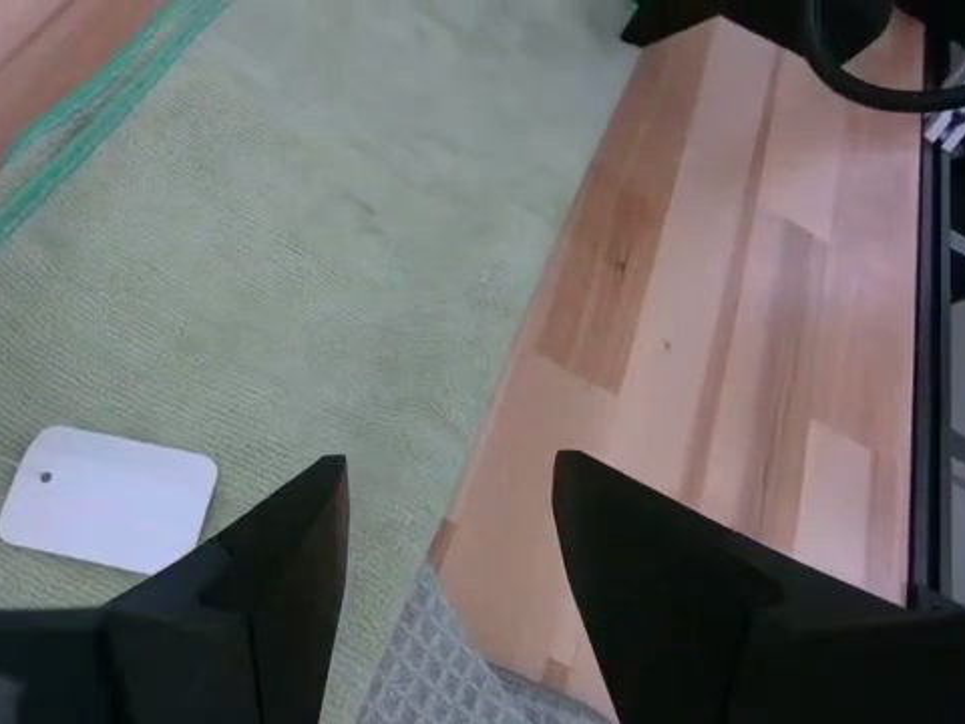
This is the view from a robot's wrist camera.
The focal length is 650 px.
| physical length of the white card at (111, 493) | 53 mm. |
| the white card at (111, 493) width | 35 mm. |
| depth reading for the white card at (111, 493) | 184 mm. |
